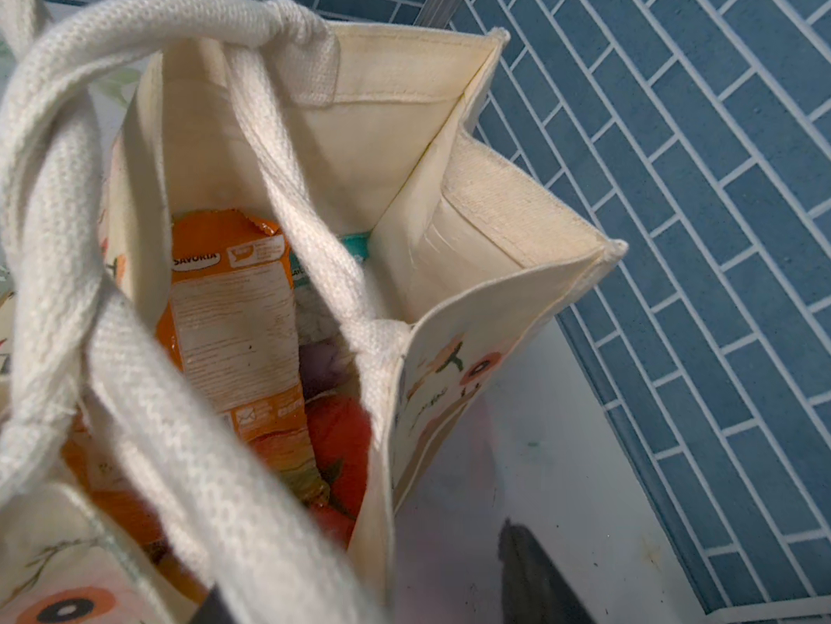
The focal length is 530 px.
To make 'the orange packet at (229, 317) is ___ the camera than the strap at (267, 536)' true, which would you put in the blank, farther from or closer to? -> farther from
Is the gripper's horizontal pixel coordinate smaller or larger than the orange packet at (229, 317)'s, when x is measured from the right edge of the camera image? -> smaller
Should the photographer's focus distance for the strap at (267, 536) be set farther or nearer compared with that for the orange packet at (229, 317)? -> nearer
